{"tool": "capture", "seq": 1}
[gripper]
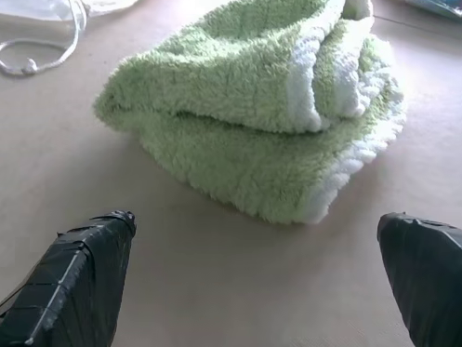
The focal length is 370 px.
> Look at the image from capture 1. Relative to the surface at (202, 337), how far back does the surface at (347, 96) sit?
About 2.3 cm.
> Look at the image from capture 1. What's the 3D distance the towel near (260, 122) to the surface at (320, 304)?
About 7.1 cm.
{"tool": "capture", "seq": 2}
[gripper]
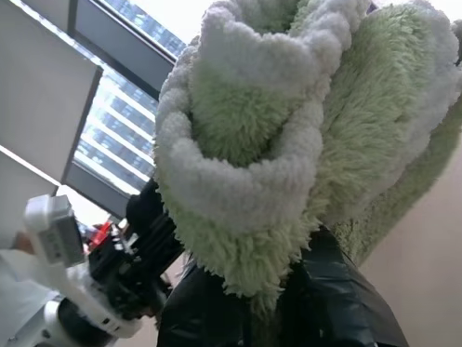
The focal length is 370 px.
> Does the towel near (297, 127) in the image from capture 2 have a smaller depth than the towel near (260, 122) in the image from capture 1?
Yes.
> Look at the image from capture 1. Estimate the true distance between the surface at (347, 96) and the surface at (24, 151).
About 15.7 cm.
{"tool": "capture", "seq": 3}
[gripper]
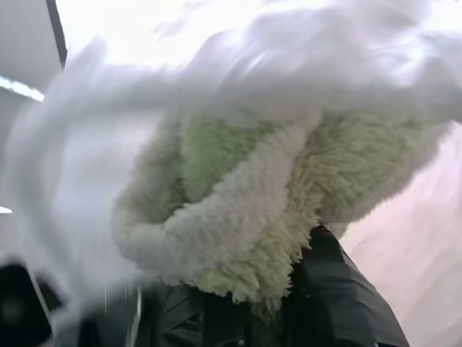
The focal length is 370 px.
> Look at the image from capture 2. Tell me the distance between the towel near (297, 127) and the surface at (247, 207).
About 1.6 cm.
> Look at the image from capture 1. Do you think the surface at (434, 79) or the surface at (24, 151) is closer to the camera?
The surface at (24, 151).
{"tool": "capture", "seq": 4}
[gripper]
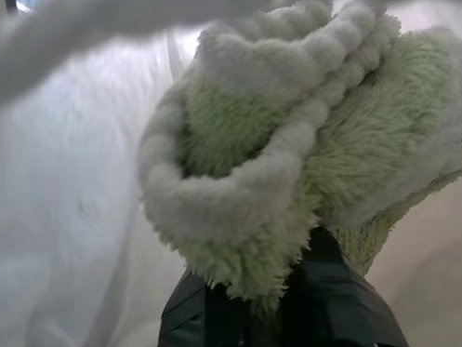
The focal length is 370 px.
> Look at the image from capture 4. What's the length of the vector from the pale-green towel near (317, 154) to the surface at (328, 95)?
About 1.2 cm.
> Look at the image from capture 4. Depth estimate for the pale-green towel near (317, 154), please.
About 7.0 cm.
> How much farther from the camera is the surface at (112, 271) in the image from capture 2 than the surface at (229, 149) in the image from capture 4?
14.5 cm.
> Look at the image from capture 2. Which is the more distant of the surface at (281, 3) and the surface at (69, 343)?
The surface at (69, 343).
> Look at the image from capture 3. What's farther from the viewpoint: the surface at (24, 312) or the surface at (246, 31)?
The surface at (24, 312).
